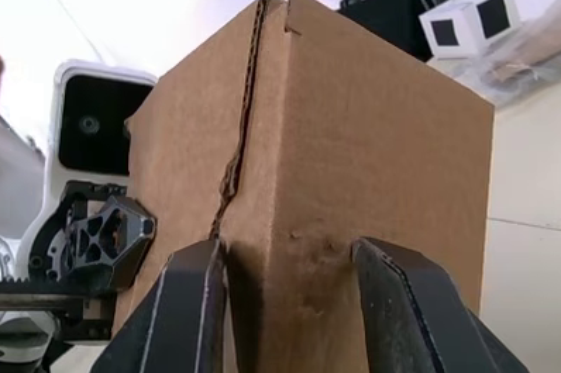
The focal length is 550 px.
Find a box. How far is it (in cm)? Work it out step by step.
Position in the image: (465, 24)
Edge pixels: (427, 38), (516, 9)
Apparent size = sqrt((516 - 427)^2 + (38 - 9)^2) = 94 px
Actual size: about 11.2 cm
Depth = focal length * actual size / apparent size = 550 * 11.2 / 94 = 65.5 cm
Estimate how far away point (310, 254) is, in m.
0.10
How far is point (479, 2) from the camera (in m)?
0.60
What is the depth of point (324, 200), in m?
0.10
